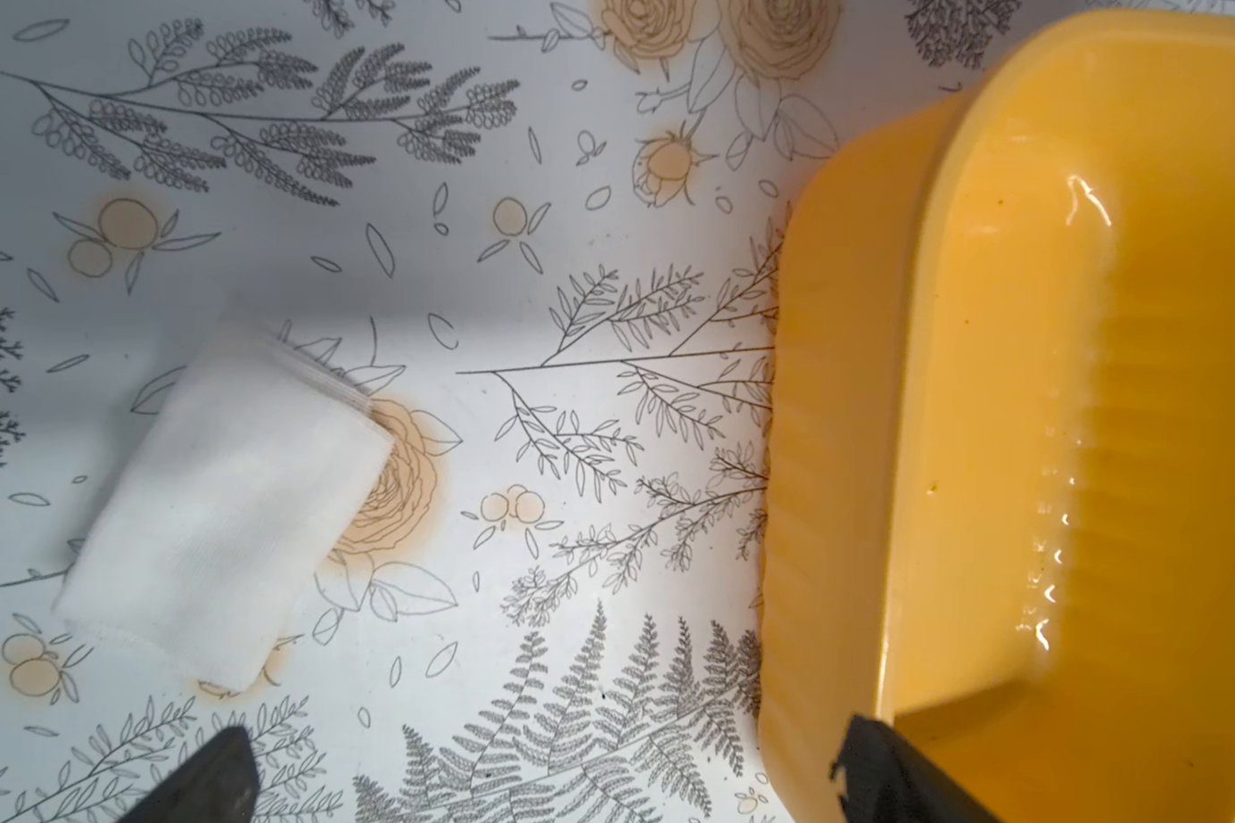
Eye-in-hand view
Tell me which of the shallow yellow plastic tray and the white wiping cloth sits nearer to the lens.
The white wiping cloth.
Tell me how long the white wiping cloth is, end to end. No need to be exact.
78mm.
